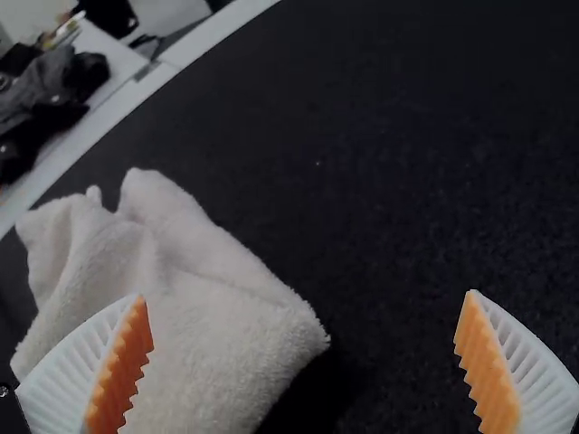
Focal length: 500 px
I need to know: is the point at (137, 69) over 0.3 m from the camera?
yes

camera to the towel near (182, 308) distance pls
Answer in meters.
0.20 m

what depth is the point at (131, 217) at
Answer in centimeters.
29 cm

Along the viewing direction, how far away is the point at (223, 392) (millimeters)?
167 mm

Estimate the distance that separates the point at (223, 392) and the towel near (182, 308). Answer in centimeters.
5 cm

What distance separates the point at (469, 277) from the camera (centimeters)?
19 cm

